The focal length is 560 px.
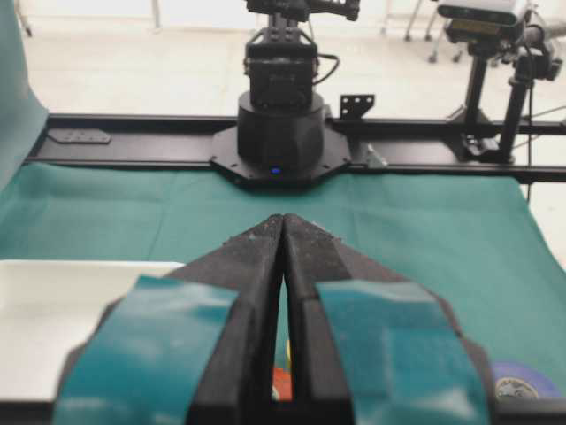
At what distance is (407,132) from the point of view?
3.069 feet

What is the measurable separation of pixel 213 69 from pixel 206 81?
0.217 meters

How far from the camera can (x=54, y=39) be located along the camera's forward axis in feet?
12.071

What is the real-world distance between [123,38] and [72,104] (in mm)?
1182

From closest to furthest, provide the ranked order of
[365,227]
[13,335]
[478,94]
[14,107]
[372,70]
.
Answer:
1. [13,335]
2. [365,227]
3. [14,107]
4. [478,94]
5. [372,70]

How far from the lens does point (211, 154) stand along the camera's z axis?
82.3 centimetres

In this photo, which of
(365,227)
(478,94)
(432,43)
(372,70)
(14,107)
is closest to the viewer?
(365,227)

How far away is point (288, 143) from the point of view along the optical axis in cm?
76.9

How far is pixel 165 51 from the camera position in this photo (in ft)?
11.381

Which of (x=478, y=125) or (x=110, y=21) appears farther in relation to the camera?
(x=110, y=21)

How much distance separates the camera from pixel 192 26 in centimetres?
383.6

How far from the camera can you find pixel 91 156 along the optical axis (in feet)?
2.786

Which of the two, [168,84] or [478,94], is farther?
[168,84]

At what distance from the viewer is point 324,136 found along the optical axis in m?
0.870

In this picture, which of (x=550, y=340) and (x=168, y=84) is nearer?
(x=550, y=340)

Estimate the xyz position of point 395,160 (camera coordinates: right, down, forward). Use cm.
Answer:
(18.3, -7.2, 85.5)

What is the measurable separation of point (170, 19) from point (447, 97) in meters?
1.999

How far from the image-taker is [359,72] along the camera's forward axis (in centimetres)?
320.2

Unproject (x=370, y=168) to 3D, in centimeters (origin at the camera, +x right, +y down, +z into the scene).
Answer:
(13.8, -5.7, 81.6)

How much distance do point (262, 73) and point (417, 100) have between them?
2239 millimetres

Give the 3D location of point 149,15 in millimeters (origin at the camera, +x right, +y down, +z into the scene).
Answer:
(-868, -1321, 3858)

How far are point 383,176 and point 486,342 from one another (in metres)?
0.693

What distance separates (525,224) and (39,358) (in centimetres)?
71.9
